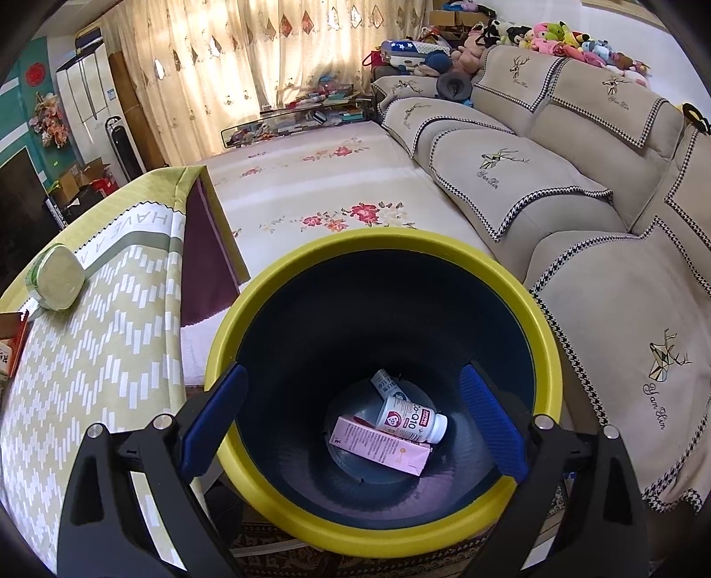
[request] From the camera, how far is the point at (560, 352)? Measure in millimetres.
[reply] 498
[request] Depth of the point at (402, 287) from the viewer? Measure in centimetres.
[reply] 24.5
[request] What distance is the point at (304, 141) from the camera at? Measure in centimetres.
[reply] 172.4
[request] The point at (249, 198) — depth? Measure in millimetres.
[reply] 1255
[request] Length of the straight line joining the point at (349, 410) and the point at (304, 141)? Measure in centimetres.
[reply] 188.0
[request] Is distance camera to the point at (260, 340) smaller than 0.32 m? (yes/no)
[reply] Yes
